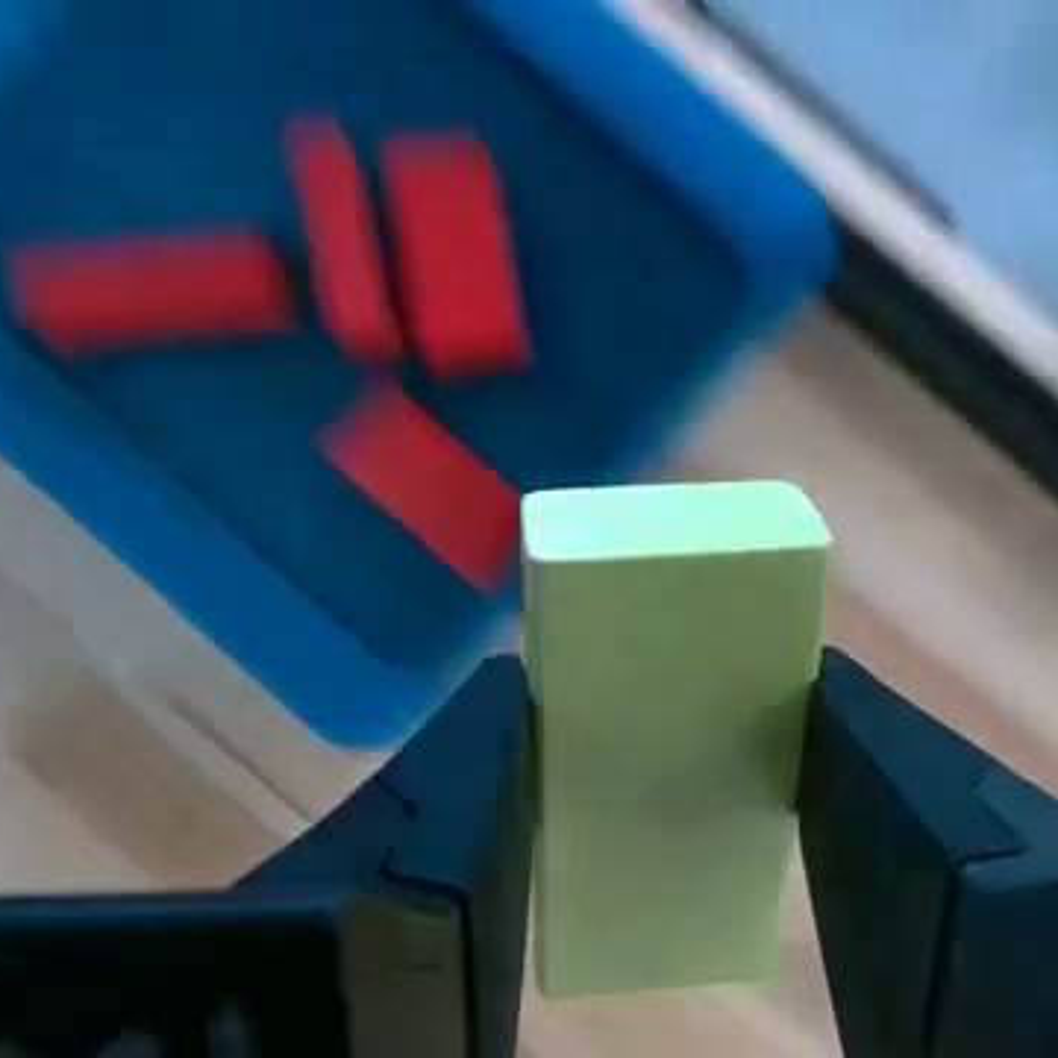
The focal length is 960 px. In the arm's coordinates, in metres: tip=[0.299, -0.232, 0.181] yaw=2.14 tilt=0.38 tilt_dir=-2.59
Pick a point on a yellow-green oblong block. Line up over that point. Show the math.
Yellow-green oblong block: at (674, 721)
Spot straight below the gripper: (651, 694)
Gap right in the image ≈ 0.001 m
Gap up in the image ≈ -0.001 m
Image right, in the arm's axes = (cos(yaw), sin(yaw)) = (cos(2.14), sin(2.14)) = (-0.539, 0.842)
Image up, in the arm's axes = (-sin(yaw), cos(yaw)) = (-0.842, -0.539)
Move = gap right × image right + gap up × image up = 0.001 × (-0.539, 0.842) + (-0.001) × (-0.842, -0.539) = (0.000, 0.001) m
Target = tip + move = (0.299, -0.232) + (0.000, 0.001) = (0.299, -0.231) m
Length of the move = √(0.000² + 0.001²) = 0.001 m
Already lined up (within 0.02 m)? 0.001 < 0.02, so yes
